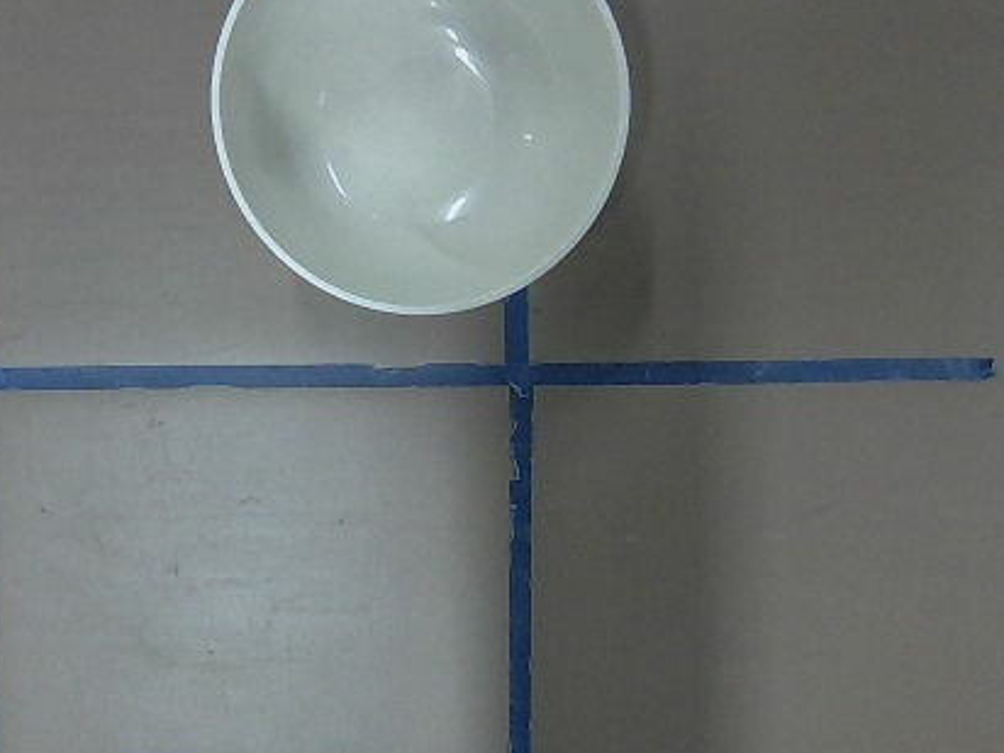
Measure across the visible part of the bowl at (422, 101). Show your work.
Real size ≈ 15.0 cm
Opposite edges: (213, 99), (627, 99)
Apparent size = 627 - 213 = 414 px
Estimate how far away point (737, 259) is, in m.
0.485
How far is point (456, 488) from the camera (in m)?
0.497
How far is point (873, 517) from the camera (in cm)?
50.0
